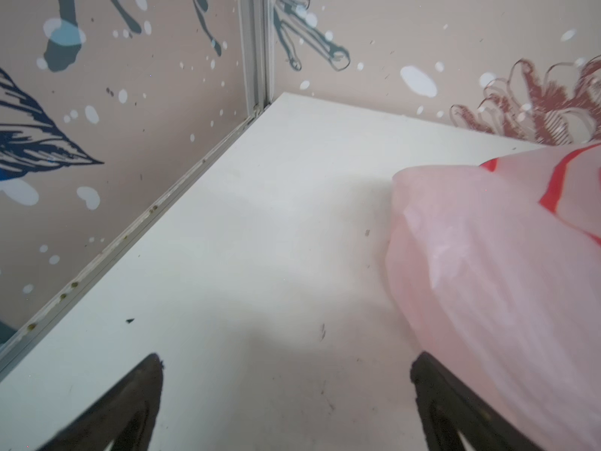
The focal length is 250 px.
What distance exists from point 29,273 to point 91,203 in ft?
0.250

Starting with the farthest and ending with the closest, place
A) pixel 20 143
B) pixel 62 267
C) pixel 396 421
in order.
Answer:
pixel 62 267, pixel 20 143, pixel 396 421

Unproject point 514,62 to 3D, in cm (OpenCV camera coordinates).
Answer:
(29.6, -21.1, 36.2)

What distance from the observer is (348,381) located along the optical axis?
175 mm

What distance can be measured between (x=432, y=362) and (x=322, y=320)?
0.117 m

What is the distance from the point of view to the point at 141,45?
0.256 metres

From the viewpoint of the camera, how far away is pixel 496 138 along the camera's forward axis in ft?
1.319

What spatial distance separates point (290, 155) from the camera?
0.340m

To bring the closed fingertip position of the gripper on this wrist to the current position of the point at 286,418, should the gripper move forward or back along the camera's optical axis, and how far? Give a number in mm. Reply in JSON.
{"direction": "forward", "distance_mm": 64}

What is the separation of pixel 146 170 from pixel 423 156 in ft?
1.197

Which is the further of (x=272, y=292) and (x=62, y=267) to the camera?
(x=62, y=267)

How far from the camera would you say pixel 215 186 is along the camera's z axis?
0.959 feet

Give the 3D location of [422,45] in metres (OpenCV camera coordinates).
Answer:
(0.180, -0.250, 0.380)

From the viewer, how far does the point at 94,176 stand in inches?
9.75

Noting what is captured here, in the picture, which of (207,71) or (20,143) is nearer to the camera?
(20,143)

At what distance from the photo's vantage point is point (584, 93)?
360 millimetres

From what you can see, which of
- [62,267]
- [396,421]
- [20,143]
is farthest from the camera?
[62,267]

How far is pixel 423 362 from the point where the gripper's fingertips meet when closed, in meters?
0.049

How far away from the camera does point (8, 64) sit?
0.168 meters

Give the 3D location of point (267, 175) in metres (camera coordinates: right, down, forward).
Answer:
(-0.041, -0.058, 0.310)

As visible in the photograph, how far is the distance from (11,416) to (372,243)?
11.13 inches

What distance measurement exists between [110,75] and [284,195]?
0.206m

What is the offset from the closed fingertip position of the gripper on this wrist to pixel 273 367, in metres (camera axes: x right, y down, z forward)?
(-0.013, 0.042, 0.081)

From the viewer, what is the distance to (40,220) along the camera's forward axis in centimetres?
21.3

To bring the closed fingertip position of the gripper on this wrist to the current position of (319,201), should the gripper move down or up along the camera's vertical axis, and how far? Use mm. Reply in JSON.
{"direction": "up", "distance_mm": 74}

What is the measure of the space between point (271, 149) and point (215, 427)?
28.9cm
